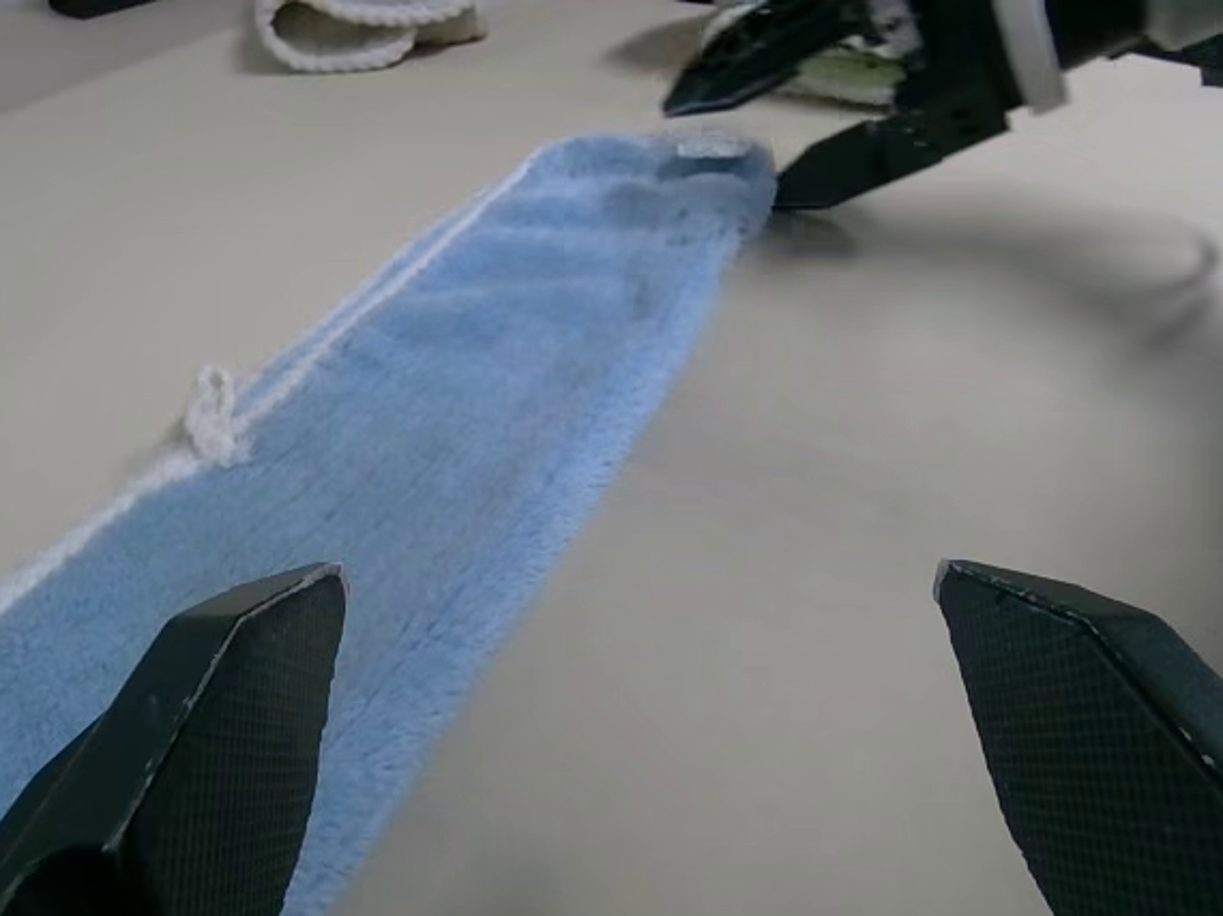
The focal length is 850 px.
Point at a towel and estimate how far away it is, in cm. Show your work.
Location: (310, 33)
Edges: (260, 36), (483, 36)
Size in the image = 483 - 260 = 223 px
Physical size ≈ 12.8 cm
Depth = focal length × physical size / size in the image = 850 × 12.8 / 223 = 48.8 cm
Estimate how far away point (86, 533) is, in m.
0.209
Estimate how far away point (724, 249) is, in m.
0.307
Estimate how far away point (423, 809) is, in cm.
15.7
